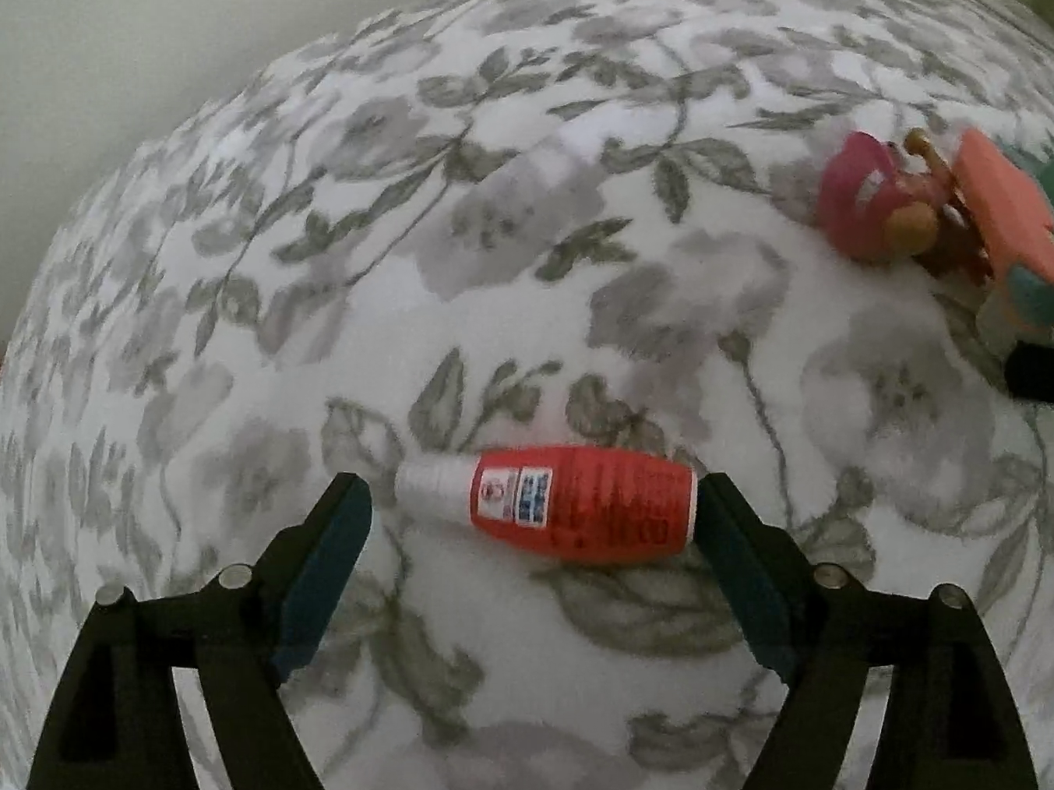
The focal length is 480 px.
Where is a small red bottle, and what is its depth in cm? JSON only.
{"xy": [578, 507], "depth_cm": 10.1}
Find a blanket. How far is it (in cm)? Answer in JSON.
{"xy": [531, 168], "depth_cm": 16.6}
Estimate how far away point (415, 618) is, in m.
0.115
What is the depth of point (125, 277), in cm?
23.6
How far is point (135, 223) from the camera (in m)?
0.268
